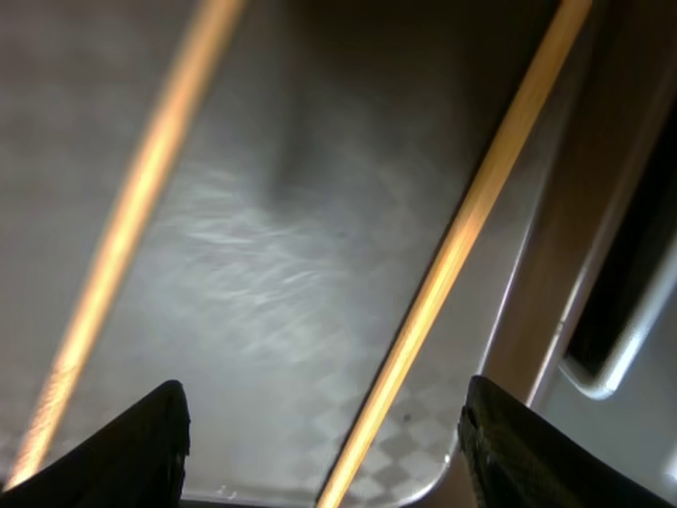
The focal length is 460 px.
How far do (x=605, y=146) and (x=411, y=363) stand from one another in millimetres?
89

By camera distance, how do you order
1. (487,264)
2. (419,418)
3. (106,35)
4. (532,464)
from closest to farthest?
(532,464) → (106,35) → (487,264) → (419,418)

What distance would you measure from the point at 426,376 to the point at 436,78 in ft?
0.323

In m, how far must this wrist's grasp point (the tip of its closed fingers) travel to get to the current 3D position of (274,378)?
0.071

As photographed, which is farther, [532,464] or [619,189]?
[619,189]

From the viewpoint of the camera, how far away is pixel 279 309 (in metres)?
0.150

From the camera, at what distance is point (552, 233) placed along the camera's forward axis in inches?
5.38

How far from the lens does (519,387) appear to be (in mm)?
157

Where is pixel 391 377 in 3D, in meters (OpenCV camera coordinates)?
(0.018, 0.043, 0.161)

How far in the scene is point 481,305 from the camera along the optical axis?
0.489 ft

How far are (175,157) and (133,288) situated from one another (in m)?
0.048

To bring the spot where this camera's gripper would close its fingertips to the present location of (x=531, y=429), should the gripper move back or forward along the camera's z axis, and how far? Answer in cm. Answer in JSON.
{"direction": "back", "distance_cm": 2.4}

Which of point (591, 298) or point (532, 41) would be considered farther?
point (591, 298)

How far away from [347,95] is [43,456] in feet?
0.608

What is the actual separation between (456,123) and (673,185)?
2.51 inches

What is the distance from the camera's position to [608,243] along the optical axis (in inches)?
5.40

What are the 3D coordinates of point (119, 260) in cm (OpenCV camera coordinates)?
(-6.9, 0.2, 14.2)

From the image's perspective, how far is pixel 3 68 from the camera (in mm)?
116

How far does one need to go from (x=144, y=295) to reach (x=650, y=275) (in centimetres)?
15.7

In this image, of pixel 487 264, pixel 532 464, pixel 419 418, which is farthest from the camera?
pixel 419 418

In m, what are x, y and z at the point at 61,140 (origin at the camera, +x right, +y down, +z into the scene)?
(-0.078, -0.032, 0.125)

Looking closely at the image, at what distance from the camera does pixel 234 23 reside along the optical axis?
0.113 metres

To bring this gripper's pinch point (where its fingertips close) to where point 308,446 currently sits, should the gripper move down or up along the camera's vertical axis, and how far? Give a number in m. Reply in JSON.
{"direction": "down", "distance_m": 0.041}

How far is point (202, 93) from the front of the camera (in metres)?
0.120

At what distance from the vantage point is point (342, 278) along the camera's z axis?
0.145 metres

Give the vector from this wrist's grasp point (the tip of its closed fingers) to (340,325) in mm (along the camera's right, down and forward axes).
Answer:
(5, -11, 58)

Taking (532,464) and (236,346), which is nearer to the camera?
(532,464)
